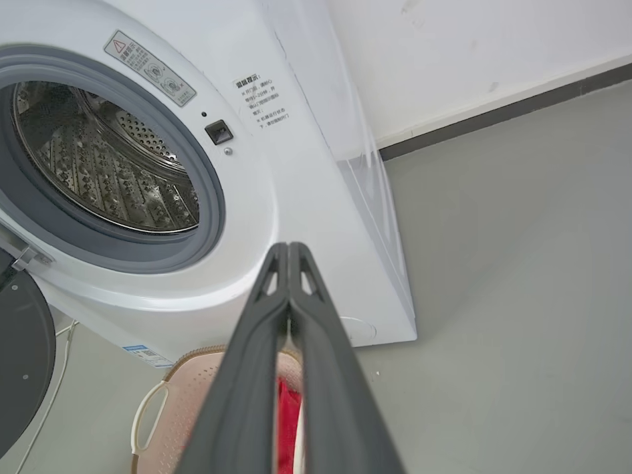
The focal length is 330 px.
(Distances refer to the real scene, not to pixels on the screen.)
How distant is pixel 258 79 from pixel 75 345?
3.981ft

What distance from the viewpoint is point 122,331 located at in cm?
63.3

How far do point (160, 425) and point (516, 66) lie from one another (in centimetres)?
109.8

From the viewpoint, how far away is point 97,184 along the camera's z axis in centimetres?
67.3

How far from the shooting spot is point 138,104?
0.309 meters

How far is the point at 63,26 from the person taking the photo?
260mm

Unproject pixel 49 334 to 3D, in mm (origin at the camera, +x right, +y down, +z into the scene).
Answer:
(-454, 167, 508)

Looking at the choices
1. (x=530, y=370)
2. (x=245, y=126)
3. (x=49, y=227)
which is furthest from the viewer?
(x=530, y=370)

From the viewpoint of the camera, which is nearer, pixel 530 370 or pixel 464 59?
pixel 530 370

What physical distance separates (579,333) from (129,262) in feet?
2.348

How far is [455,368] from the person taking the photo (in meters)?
0.562

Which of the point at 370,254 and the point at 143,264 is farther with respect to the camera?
the point at 143,264

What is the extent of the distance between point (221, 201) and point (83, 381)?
90.0 centimetres

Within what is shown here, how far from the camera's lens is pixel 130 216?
689 millimetres

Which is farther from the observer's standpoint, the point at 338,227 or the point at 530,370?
the point at 530,370

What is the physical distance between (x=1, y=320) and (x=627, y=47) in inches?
54.13

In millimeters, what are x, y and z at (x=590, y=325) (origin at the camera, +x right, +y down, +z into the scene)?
(422, 136, 529)

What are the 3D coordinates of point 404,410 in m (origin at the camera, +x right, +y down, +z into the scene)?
(0.143, 0.283, 0.547)

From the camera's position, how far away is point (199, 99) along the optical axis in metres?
0.308

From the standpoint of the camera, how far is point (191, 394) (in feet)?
2.023

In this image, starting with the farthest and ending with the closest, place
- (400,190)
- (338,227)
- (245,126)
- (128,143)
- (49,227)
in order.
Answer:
(400,190)
(128,143)
(49,227)
(338,227)
(245,126)

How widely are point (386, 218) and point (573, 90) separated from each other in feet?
2.130

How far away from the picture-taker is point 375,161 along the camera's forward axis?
2.385 ft
